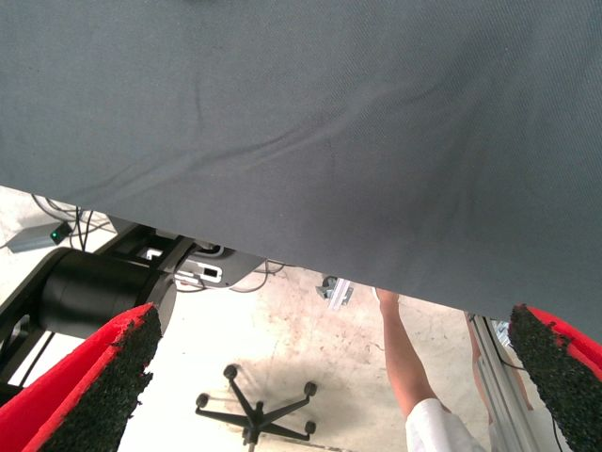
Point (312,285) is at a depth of one hundred fifty-five centimetres.
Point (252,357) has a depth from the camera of one hundred eighty-seven centimetres.
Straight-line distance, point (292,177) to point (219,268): eighty-five centimetres.
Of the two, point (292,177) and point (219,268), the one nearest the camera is point (292,177).
